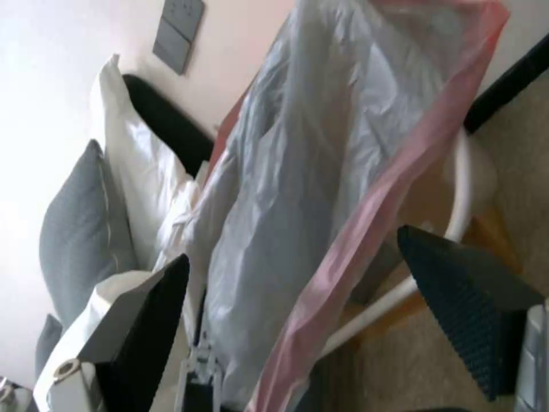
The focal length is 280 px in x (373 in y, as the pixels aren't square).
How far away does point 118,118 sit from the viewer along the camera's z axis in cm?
75.8

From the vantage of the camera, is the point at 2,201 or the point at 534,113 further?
the point at 2,201

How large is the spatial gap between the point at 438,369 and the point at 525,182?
348 millimetres

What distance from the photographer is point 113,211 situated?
697mm

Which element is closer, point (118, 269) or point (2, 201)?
point (118, 269)

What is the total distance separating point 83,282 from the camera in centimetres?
61.7

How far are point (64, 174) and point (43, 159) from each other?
81mm

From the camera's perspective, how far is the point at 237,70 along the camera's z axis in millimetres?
749

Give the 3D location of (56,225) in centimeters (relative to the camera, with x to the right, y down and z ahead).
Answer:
(-53.1, 3.2, 66.5)

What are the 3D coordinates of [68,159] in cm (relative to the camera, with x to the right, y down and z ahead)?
(-80.2, -14.0, 106.3)

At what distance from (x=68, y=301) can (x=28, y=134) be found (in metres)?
0.70

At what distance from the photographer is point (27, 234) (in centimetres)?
145.7

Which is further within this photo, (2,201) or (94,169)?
(2,201)

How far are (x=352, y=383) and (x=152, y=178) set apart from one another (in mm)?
659

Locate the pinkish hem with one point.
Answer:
(366, 229)

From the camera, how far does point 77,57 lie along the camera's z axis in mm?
814

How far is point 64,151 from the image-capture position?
1.04 m

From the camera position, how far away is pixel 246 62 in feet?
2.40
